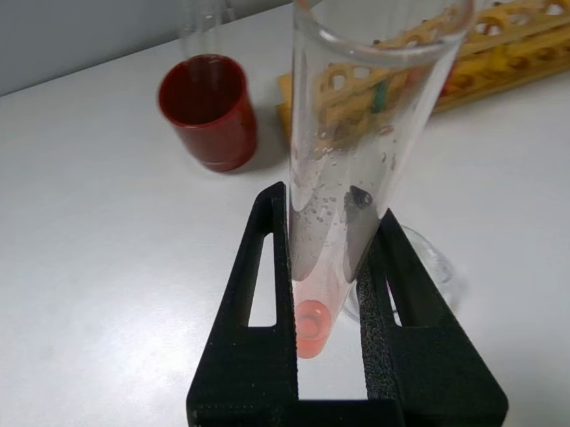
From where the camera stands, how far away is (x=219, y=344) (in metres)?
0.079

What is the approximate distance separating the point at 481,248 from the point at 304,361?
0.610 feet

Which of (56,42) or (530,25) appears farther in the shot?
(56,42)

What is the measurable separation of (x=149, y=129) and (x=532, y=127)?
1.319 ft

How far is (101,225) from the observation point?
43.2cm

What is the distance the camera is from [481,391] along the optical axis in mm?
68

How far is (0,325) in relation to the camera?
40.4cm

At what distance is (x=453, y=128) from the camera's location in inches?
16.69

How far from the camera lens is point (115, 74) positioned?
20.14 inches

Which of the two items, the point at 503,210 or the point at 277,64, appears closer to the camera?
the point at 503,210

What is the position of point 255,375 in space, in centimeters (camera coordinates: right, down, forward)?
(-0.5, 2.8, 7.3)

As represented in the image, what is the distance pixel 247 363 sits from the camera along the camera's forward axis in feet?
0.246

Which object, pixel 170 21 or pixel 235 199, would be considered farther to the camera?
pixel 170 21

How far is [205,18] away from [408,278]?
0.510 metres

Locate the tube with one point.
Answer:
(313, 322)

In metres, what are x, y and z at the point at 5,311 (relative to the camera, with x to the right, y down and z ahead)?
(-0.276, 0.097, 0.409)

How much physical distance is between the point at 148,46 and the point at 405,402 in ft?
1.809

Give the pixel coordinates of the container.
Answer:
(435, 266)

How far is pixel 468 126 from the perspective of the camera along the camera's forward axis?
16.64 inches
